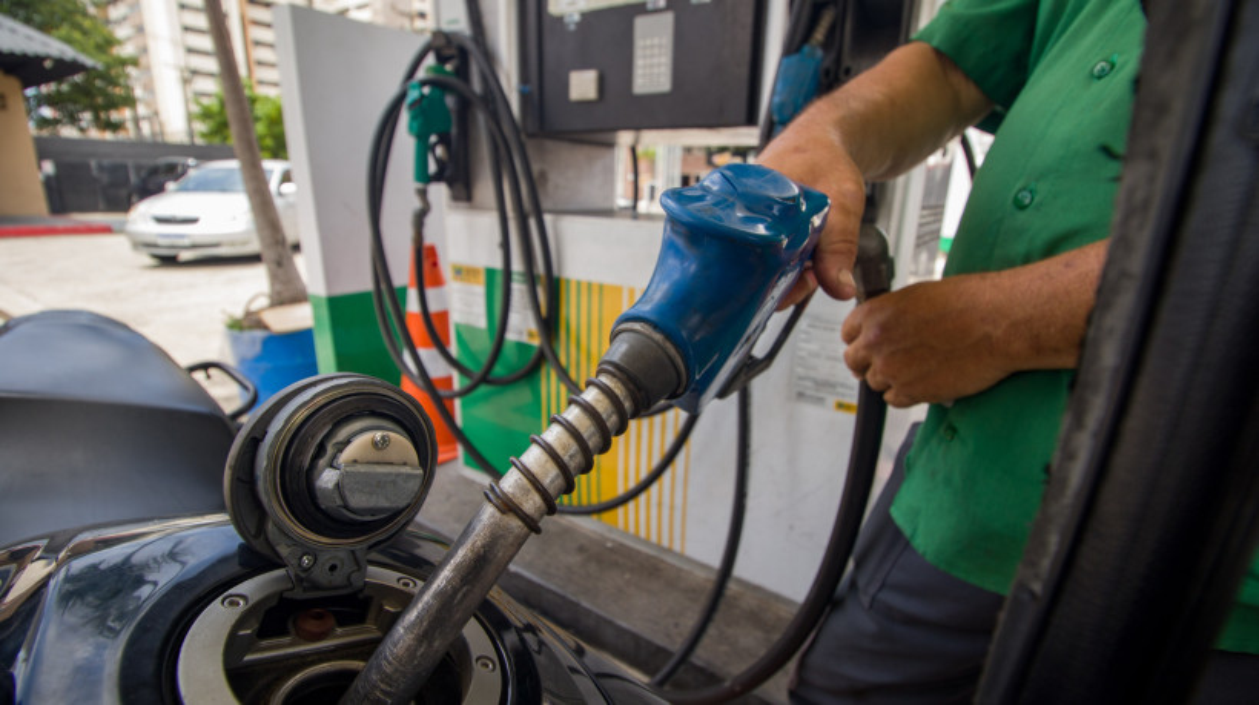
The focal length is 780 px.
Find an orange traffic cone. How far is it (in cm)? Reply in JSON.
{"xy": [429, 349], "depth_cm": 226.4}
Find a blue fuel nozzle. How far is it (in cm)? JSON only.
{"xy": [714, 281], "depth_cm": 55.9}
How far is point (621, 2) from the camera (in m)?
1.55
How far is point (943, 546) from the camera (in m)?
0.85
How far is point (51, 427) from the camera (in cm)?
85.2
